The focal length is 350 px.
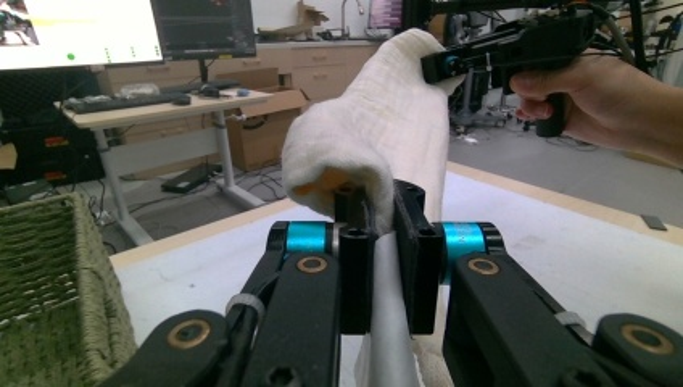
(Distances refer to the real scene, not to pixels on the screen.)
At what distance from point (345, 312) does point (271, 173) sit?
8.071 feet

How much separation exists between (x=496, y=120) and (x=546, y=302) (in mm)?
3902

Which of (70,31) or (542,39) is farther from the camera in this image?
(70,31)

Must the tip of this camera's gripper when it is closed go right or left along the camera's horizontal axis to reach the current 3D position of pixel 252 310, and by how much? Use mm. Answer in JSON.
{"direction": "left", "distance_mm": 27}

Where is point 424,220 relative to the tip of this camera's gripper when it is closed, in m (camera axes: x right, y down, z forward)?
(0.011, 0.001, -0.023)

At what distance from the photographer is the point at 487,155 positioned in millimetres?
2766

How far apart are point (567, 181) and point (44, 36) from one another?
2.826 metres

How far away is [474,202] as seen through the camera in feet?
1.868

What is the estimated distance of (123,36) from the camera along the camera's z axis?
144.4cm

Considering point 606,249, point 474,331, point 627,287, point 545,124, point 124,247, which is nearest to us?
point 474,331

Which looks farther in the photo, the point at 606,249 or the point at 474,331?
the point at 606,249

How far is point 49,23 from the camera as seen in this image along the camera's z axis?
1.294 metres

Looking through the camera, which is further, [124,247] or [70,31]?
[124,247]

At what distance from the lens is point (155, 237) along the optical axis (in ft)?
5.649

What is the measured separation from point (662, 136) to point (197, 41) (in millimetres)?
1802

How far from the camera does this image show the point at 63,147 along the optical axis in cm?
221.5

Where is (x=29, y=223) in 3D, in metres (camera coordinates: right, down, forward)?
(-0.286, 0.029, 0.319)

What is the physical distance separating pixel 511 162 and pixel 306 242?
286.4 cm

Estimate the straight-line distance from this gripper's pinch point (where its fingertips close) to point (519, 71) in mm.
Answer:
262

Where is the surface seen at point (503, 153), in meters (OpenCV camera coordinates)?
(1.317, -0.307, 2.807)

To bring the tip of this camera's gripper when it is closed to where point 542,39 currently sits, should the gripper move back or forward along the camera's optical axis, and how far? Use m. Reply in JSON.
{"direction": "forward", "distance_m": 0.161}

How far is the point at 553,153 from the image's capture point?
109.25 inches

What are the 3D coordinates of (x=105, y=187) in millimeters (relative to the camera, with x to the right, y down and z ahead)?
(-1552, -28, 2289)

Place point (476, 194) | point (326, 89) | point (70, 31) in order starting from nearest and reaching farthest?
1. point (476, 194)
2. point (70, 31)
3. point (326, 89)

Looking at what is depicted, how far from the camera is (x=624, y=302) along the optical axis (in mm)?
357

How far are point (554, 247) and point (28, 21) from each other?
5.806ft

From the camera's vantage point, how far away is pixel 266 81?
269.2 cm
